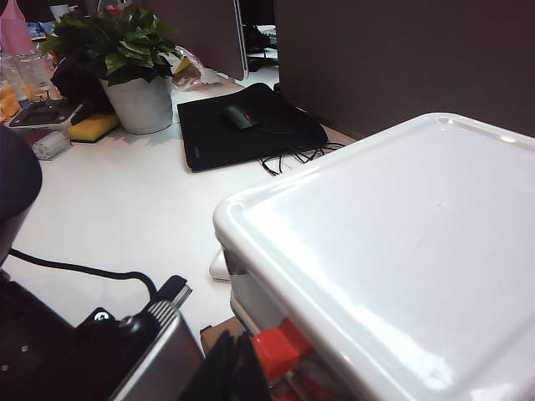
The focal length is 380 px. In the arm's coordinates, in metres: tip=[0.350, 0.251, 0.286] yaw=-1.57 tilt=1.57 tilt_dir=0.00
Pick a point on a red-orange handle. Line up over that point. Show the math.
Red-orange handle: at (280, 351)
Going straight down, the gripper lands at: (242, 386)
Error right in the picture ~ 0.010 m
Error up in the picture ~ 0.026 m
Picture right, in the arm's axes = (cos(yaw), sin(yaw)) = (cos(-1.57), sin(-1.57)) = (0.001, -1.000)
Picture up, in the arm's axes = (-sin(yaw), cos(yaw)) = (1.000, 0.001)
Move = error right * picture right + error up * picture up = 0.010 * (0.001, -1.000) + 0.026 * (1.000, 0.001) = (0.026, -0.010) m
Goal = tip + move = (0.350, 0.251) + (0.026, -0.010) = (0.376, 0.241) m
Length of the move = sqrt(0.026**2 + (-0.010)**2) = 0.028 m
Lined up before the move (within 0.02 m)? 0.028 >= 0.02, so no
